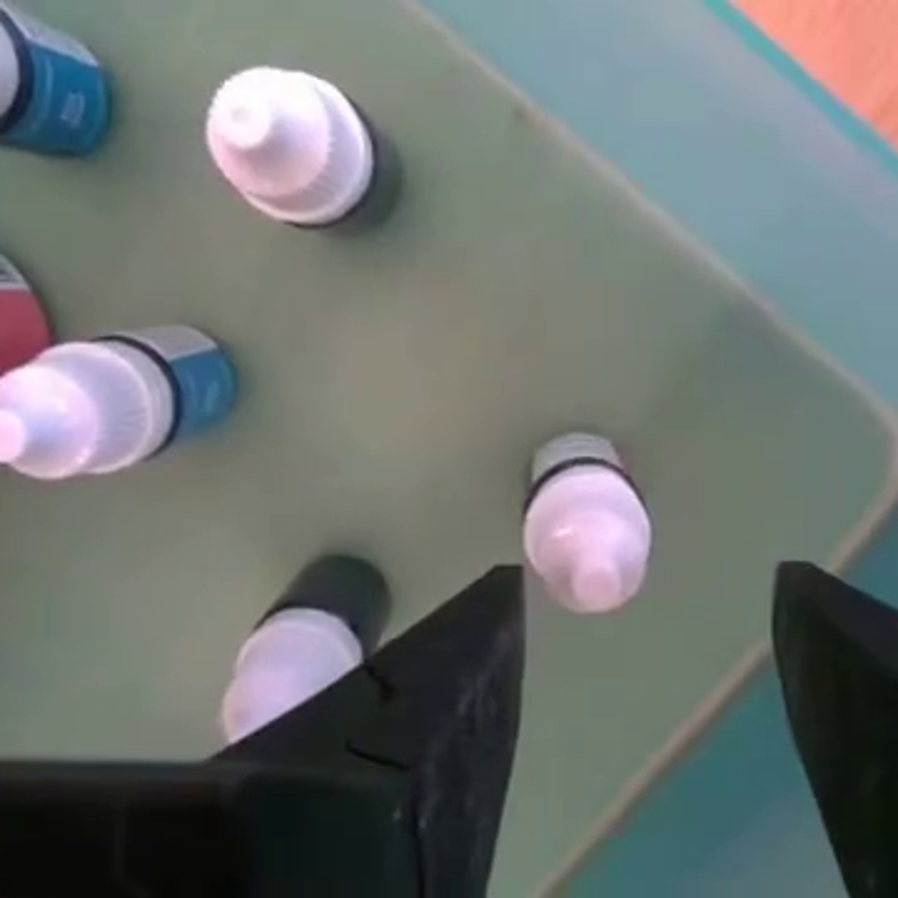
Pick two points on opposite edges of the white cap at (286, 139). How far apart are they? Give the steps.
Real size ≈ 2.2 cm
Edge pixels: (228, 81), (353, 206)
Apparent size = √((353 - 228)² + (206 - 81)²) = 177 px
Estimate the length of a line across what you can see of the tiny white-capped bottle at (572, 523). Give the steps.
Real size ≈ 1.6 cm
Edge pixels: (525, 523), (649, 523)
Apparent size = 649 - 525 = 124 px
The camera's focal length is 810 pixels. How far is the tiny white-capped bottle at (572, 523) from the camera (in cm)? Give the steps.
Distance from the camera = focal length · real size / apparent size = 810 · 1.6 / 124 = 10.5 cm
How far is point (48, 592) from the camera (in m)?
0.143
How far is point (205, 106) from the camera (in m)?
0.127
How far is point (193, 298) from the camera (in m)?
0.134
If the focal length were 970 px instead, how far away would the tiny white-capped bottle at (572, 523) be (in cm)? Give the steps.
Distance from the camera = focal length · real size / apparent size = 970 · 1.6 / 124 = 12.5 cm
